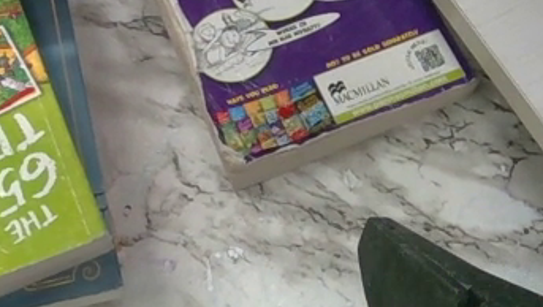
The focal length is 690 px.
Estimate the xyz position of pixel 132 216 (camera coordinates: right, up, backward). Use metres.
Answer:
(-0.073, -0.033, -0.353)

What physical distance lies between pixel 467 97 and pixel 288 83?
93 millimetres

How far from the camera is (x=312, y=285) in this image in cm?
33.8

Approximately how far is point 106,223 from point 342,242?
132 millimetres

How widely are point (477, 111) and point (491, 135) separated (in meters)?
0.014

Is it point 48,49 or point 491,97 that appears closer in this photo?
point 48,49

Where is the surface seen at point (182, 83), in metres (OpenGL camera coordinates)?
(-0.050, 0.039, -0.376)

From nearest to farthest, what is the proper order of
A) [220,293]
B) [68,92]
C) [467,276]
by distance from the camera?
[467,276], [68,92], [220,293]

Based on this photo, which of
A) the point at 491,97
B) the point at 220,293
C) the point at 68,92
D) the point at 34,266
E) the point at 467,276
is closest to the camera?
the point at 467,276

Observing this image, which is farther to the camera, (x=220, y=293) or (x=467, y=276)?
(x=220, y=293)

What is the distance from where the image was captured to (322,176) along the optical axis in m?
0.355

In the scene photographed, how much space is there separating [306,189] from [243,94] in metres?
0.058

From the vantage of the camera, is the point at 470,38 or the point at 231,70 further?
the point at 231,70

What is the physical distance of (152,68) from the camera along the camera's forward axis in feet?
1.245

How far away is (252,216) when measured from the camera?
13.78 inches

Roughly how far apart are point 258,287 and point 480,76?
15.6cm

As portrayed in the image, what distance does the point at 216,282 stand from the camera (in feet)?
1.116

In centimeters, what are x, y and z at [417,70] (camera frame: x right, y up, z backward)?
(7.0, 4.1, -34.7)

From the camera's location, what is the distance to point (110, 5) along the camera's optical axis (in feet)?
1.293

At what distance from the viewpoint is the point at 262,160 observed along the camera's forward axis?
1.083 ft

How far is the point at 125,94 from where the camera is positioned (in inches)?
14.79

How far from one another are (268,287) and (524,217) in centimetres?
12.6

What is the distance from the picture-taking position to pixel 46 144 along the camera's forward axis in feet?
0.851
